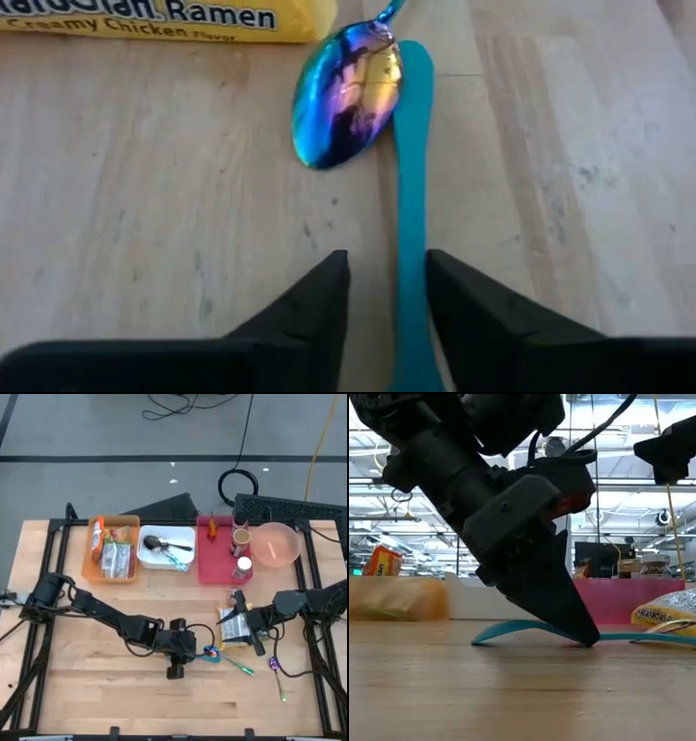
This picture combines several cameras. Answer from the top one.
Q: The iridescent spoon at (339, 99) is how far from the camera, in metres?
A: 0.118 metres
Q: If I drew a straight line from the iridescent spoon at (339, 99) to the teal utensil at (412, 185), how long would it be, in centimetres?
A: 3.8 centimetres
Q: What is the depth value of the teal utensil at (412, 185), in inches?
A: 4.7 inches
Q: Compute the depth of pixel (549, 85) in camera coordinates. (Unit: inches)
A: 5.2 inches
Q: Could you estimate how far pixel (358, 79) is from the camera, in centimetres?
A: 11.9 centimetres
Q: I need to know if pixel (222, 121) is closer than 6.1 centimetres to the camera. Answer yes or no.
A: No
